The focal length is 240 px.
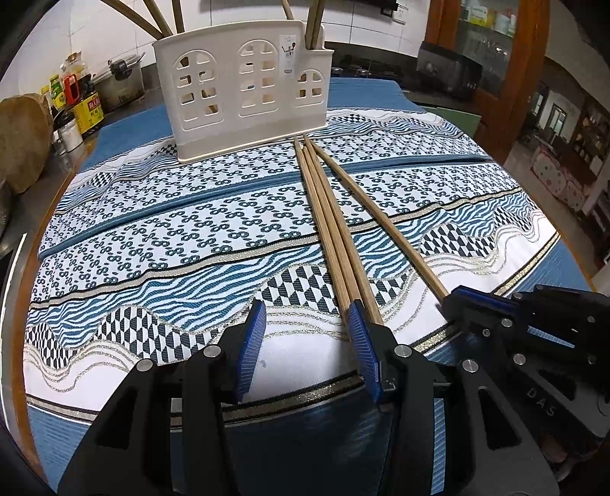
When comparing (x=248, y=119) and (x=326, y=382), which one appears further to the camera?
(x=248, y=119)

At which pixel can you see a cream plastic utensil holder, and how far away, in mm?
[247, 88], 192 mm

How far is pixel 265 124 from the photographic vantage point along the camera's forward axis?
23.4 centimetres

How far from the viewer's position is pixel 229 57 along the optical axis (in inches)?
6.20

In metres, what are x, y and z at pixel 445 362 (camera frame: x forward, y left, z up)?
(0.115, -0.086, -0.072)

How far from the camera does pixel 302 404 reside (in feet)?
0.334

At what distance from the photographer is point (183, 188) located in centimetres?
19.2

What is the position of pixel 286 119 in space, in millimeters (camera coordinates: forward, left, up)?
(242, 24, 146)

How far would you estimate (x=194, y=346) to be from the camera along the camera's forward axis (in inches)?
4.57

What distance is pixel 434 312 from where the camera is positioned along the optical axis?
0.446ft

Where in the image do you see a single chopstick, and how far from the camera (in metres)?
(389,227), 0.175 metres

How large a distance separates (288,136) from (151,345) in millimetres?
251

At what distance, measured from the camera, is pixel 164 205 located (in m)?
0.180

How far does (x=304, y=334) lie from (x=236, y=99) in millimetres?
221

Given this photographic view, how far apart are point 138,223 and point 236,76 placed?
16.6cm

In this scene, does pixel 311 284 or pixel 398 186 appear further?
pixel 398 186

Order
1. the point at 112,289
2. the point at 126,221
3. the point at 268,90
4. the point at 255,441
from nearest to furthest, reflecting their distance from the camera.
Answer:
the point at 255,441, the point at 112,289, the point at 126,221, the point at 268,90

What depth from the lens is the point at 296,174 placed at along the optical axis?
210 mm

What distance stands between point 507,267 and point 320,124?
270mm
